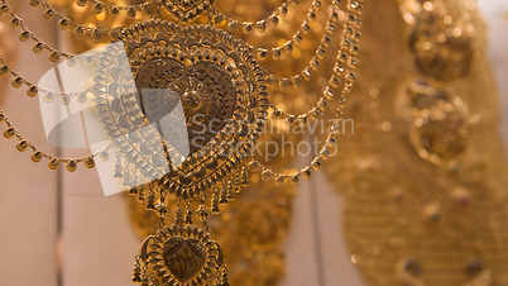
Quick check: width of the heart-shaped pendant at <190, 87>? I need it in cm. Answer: 7.1
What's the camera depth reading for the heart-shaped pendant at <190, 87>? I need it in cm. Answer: 28.6
